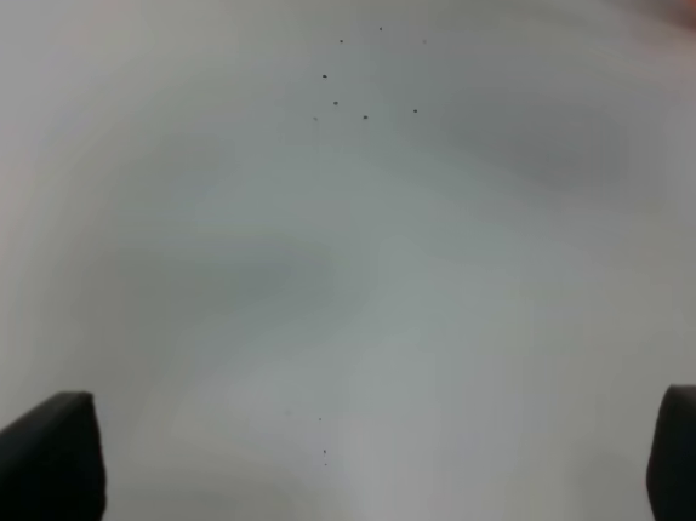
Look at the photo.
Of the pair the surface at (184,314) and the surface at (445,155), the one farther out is the surface at (445,155).
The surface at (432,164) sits 0.423 m from the camera.
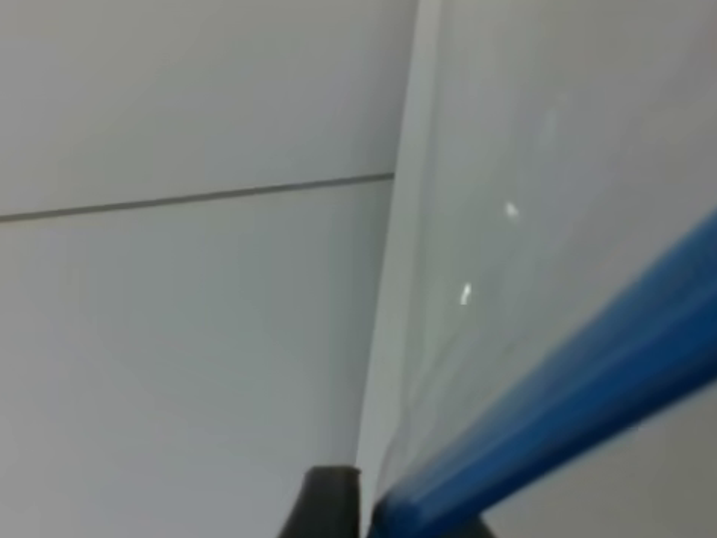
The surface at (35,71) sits 0.306 m from the camera.
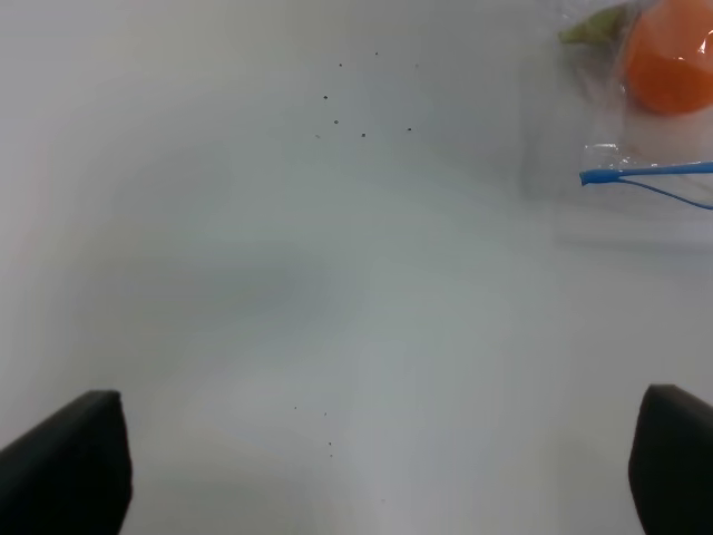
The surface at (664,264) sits 0.382 m from the camera.
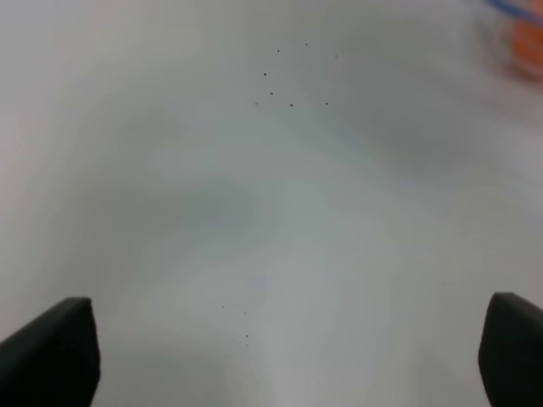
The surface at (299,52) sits 0.491 m from the camera.
